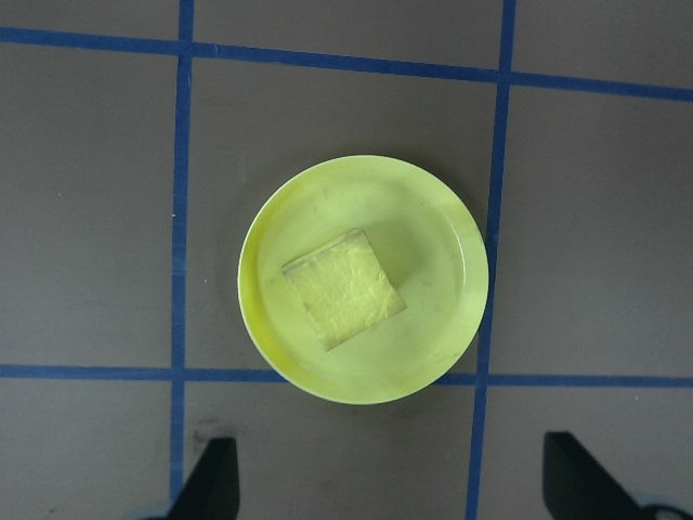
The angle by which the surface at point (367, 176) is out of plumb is 61 degrees.
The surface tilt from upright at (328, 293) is 89 degrees.
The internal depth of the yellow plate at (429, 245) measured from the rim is 0.6 in.
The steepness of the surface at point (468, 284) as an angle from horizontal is 32 degrees.
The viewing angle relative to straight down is 8 degrees.
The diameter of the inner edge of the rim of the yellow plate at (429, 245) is 6.9 in.
